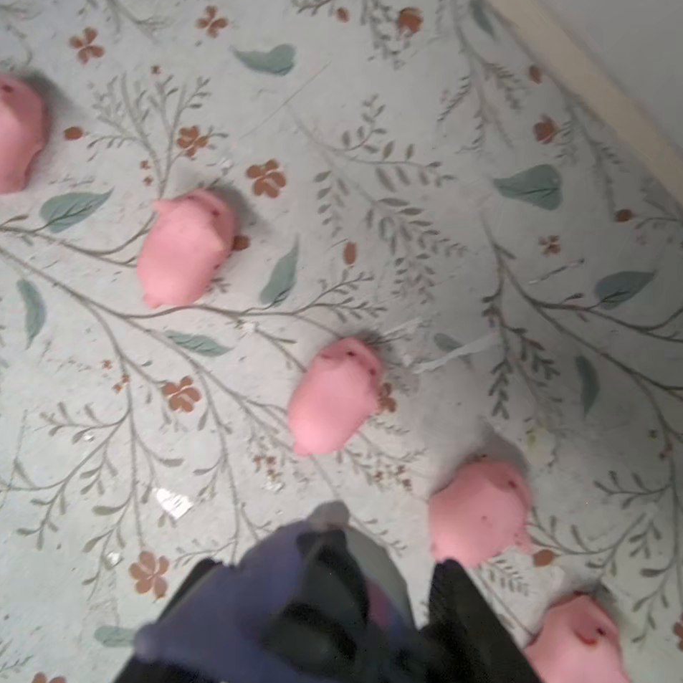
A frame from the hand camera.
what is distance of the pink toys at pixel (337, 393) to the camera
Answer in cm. 19.0 centimeters
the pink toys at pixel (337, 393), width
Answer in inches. 1.2 inches
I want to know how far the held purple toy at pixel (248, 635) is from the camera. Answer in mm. 72 millimeters
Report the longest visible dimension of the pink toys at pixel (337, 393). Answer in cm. 4.6 centimeters
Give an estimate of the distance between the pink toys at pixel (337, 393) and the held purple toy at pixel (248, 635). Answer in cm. 12.0 centimeters
